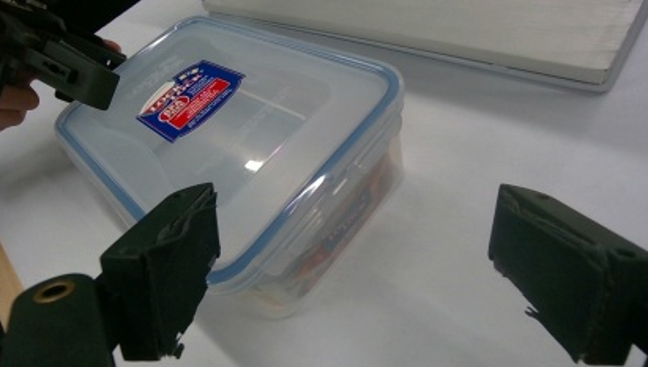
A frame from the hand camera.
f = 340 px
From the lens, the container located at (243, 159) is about 148 millimetres away.
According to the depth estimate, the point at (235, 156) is 150 millimetres from the camera.
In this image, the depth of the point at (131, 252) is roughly 63 millimetres.
